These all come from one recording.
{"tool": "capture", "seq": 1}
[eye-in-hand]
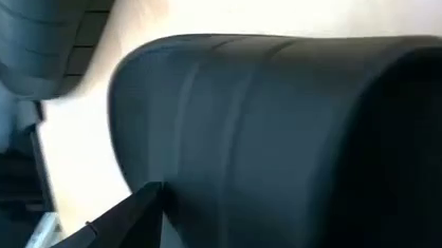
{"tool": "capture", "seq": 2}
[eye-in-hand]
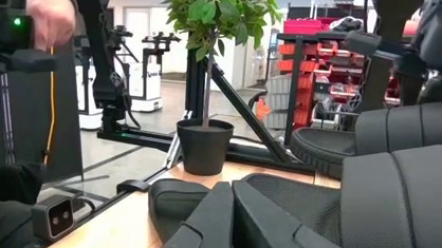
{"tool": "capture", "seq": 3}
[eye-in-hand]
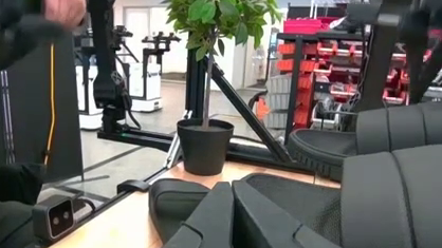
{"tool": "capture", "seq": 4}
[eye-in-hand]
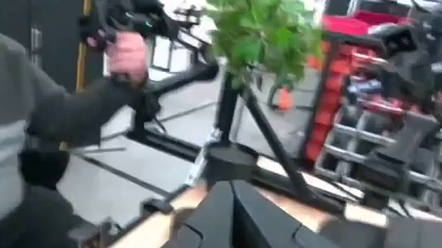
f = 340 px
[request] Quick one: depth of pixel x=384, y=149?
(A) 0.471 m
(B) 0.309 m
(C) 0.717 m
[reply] C
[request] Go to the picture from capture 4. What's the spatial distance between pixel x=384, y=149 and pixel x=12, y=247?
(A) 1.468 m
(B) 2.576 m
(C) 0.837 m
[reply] C
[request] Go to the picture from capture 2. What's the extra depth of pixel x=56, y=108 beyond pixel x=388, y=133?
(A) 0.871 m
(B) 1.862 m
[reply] B
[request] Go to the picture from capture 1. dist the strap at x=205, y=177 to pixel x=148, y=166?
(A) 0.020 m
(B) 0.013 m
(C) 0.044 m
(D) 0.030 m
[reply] C
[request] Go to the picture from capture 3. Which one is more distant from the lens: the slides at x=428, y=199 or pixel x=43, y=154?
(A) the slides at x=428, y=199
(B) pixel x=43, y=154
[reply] B
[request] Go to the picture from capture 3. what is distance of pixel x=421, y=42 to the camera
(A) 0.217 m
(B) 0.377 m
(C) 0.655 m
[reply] B
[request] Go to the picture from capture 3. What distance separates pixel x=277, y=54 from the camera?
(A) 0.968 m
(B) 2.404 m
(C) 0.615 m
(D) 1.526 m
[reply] B
